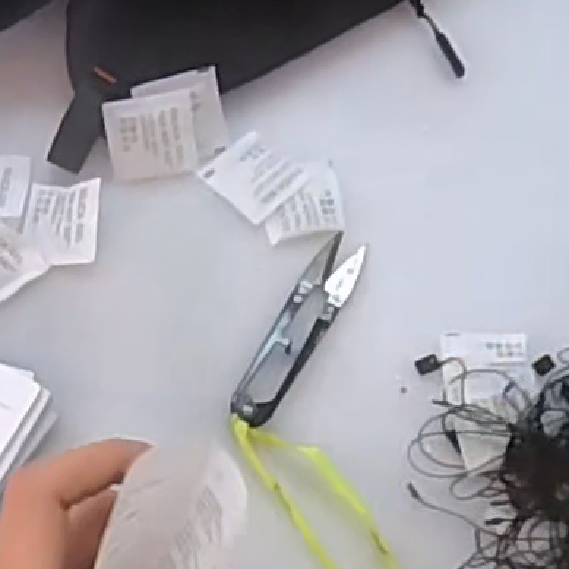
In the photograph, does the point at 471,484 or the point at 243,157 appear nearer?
the point at 471,484

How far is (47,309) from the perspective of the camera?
1.474ft

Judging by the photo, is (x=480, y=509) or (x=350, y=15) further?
(x=350, y=15)

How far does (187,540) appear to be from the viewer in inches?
11.41

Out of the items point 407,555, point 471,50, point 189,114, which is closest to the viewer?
point 407,555

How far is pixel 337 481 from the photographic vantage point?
41.8 centimetres

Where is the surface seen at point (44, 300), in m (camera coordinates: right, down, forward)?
(-0.108, 0.007, 0.451)

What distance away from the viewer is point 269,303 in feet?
1.48

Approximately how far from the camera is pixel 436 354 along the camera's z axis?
1.485 ft

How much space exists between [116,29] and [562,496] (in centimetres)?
28.9

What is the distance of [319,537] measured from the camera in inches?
16.24

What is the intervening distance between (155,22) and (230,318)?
0.14 meters

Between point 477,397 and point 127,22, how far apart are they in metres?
0.23

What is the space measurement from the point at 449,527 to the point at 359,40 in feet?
0.80

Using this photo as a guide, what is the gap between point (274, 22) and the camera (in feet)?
1.59

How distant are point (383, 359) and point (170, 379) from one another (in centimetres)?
9.7

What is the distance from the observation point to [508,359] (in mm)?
451

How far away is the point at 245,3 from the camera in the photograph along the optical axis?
474mm

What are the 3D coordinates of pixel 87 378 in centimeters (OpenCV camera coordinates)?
(-8.6, 4.0, 43.5)

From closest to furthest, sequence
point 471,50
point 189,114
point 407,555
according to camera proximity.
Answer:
point 407,555 → point 189,114 → point 471,50

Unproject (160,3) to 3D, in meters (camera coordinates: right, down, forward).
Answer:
(-0.058, -0.132, 0.465)

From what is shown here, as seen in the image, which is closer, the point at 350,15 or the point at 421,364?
the point at 421,364

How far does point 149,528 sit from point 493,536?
0.18 meters
